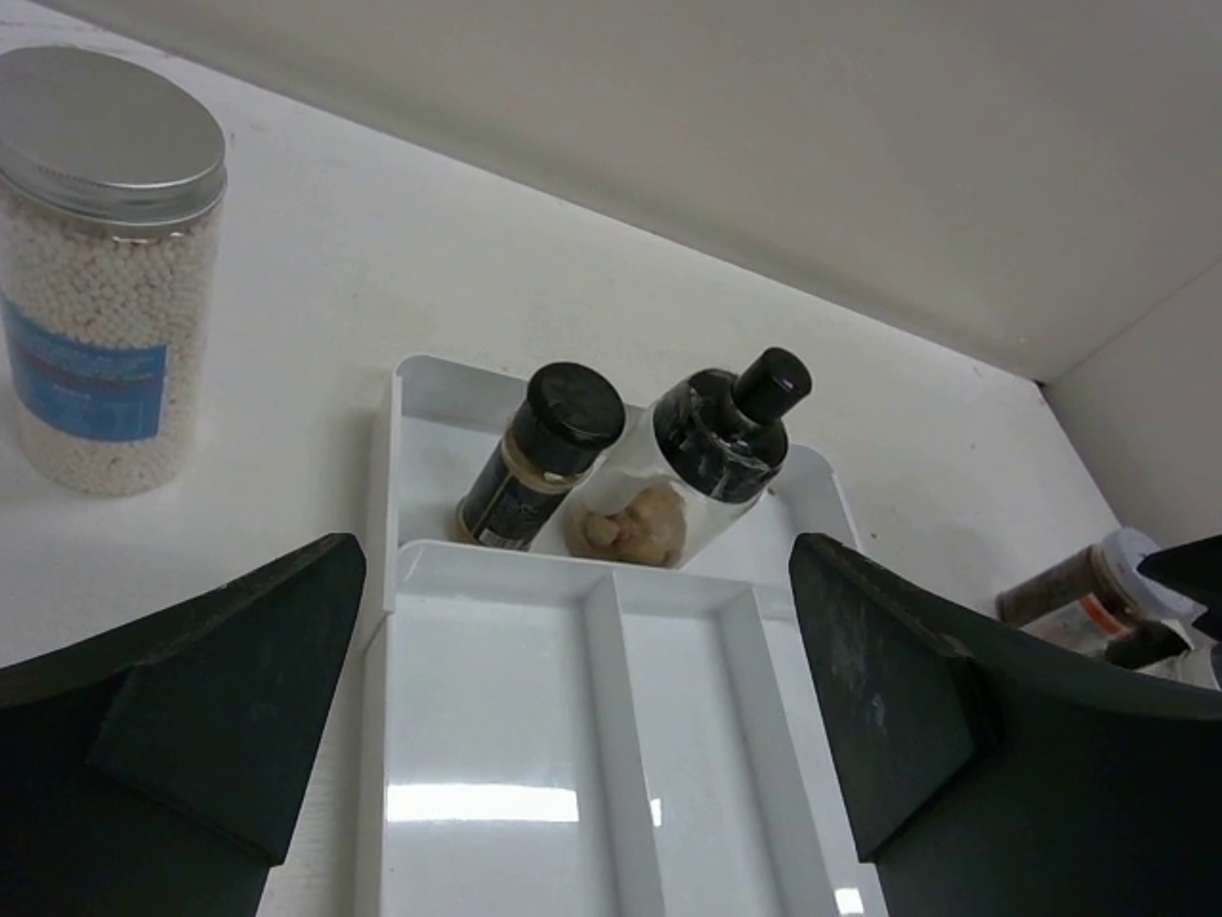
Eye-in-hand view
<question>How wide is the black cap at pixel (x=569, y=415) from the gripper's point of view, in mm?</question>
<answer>Probably around 44 mm.</answer>
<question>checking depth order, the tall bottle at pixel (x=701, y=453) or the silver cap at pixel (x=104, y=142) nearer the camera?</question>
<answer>The silver cap is nearer.</answer>
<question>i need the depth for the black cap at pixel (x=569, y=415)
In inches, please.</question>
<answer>That's 11.0 in.</answer>
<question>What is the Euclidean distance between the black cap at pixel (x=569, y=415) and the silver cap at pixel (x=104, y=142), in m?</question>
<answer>They're about 0.161 m apart.</answer>
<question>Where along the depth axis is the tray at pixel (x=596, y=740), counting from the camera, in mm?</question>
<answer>324 mm from the camera.</answer>
